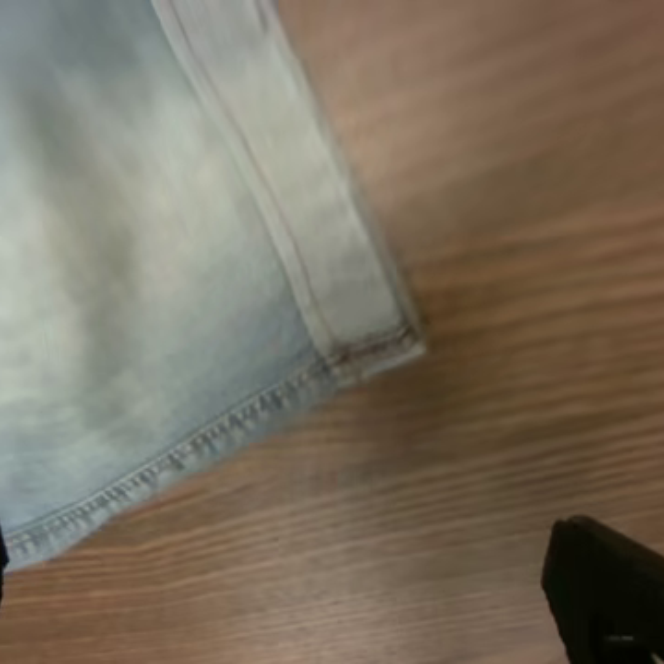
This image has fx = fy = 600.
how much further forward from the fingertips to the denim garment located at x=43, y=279 15.8 centimetres
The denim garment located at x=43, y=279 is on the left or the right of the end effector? left
